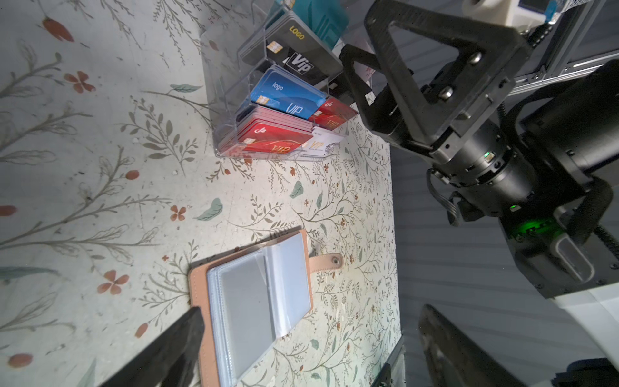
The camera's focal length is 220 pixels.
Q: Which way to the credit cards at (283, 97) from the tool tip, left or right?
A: left
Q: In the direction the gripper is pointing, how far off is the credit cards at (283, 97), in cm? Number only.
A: 14.7
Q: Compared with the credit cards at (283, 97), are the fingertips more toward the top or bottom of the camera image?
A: bottom
